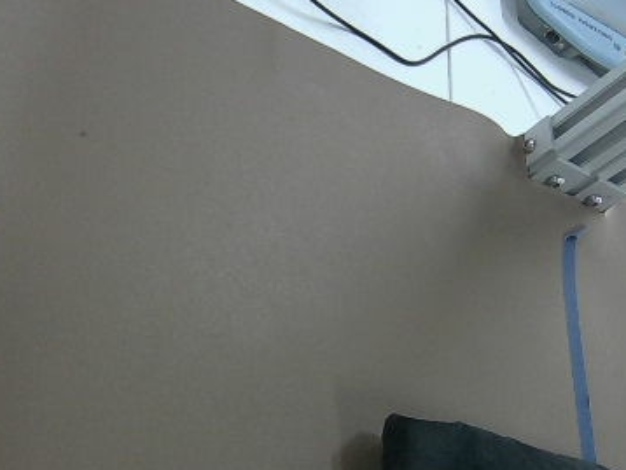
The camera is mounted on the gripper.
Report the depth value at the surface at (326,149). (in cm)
Approximately 40.9 centimetres.
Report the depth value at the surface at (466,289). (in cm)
Approximately 41.5 centimetres.
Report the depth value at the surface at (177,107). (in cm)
Approximately 37.1 centimetres.
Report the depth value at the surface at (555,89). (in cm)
Approximately 76.1 centimetres.
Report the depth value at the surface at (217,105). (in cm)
Approximately 38.5 centimetres.
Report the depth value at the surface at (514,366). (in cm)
Approximately 40.8 centimetres.
